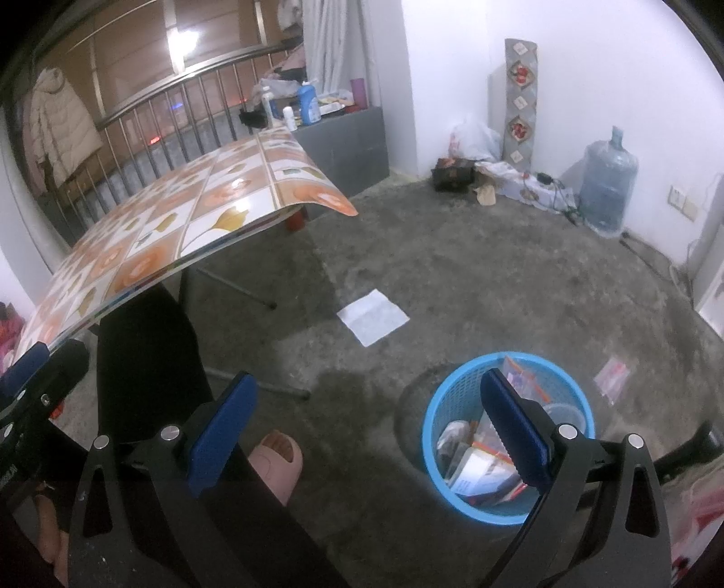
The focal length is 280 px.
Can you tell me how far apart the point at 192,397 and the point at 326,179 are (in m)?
0.27

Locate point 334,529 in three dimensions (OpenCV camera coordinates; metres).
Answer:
(-0.068, 0.433, 0.388)

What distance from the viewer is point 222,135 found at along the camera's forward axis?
1821 mm

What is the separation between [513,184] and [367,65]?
39.22 inches

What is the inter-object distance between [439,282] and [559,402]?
522 mm

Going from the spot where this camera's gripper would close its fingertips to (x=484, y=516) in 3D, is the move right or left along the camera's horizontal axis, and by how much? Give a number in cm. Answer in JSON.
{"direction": "right", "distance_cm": 12.9}

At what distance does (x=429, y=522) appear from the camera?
1.250ft

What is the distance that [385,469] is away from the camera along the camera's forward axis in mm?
470

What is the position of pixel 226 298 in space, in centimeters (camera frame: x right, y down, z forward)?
(-50.5, -0.2, 88.5)

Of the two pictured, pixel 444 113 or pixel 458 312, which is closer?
pixel 458 312

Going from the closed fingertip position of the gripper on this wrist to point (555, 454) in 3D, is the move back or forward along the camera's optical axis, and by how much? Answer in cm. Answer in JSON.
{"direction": "back", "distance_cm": 7.3}

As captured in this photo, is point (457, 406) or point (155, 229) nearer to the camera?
point (155, 229)

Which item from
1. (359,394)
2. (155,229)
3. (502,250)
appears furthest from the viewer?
(502,250)

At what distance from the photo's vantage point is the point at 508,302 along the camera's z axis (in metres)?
0.71

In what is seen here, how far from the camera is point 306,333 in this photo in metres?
0.74

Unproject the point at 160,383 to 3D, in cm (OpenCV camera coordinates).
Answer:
(-18.6, 7.5, 18.6)

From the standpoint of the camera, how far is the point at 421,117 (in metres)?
1.12

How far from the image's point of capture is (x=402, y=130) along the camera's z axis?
3.977 feet

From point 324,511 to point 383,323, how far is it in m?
0.48

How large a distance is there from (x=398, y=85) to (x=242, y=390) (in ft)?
4.69

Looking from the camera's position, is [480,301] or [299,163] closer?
[299,163]

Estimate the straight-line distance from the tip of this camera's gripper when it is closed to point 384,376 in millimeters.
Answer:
511

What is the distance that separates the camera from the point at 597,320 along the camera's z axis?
0.61m

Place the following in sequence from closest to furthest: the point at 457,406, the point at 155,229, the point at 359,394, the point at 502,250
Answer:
the point at 155,229
the point at 457,406
the point at 359,394
the point at 502,250

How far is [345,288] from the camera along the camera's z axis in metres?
0.84

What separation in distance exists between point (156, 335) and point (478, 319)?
688mm

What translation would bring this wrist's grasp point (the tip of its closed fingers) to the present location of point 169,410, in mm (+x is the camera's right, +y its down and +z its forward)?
(-168, 55, 43)
